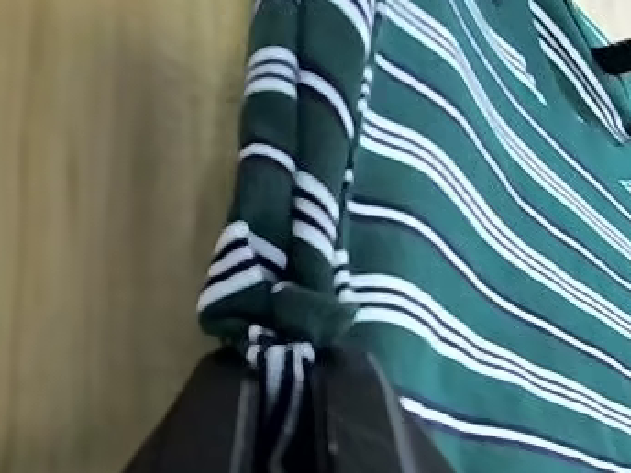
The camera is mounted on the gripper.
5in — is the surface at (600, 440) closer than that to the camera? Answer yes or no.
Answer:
No
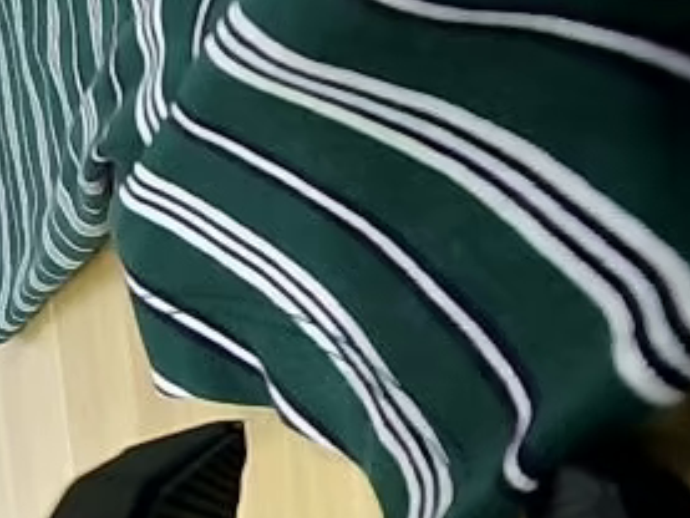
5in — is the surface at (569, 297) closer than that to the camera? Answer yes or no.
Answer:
Yes
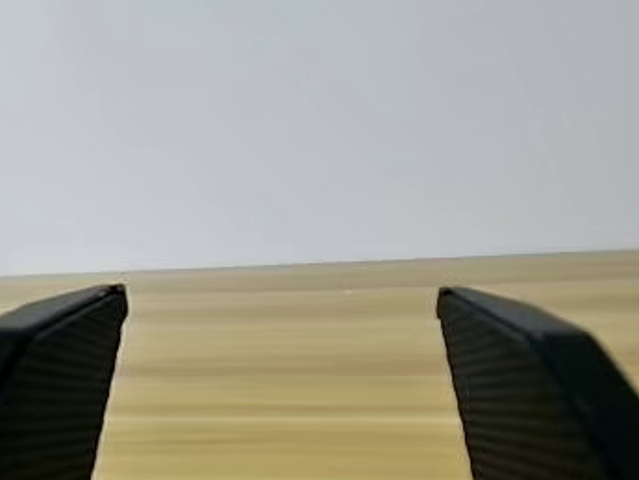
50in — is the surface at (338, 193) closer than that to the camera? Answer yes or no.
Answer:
Yes
